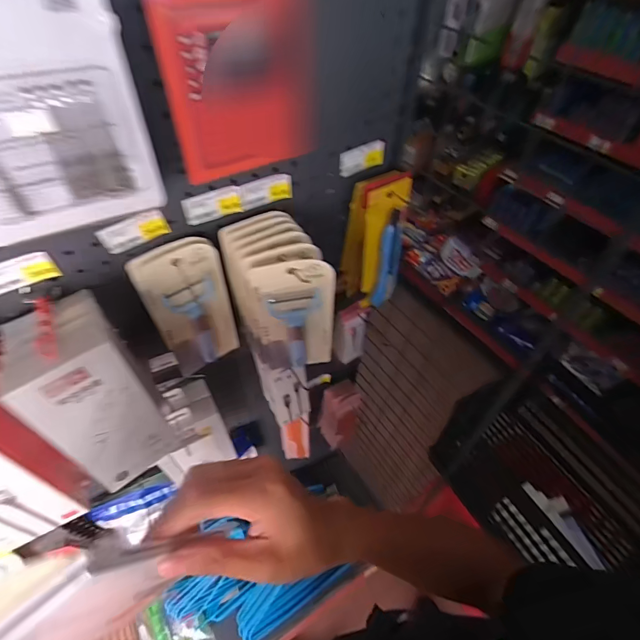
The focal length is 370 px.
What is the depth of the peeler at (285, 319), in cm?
45.8
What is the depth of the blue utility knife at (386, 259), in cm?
55.3
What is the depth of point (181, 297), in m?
0.453
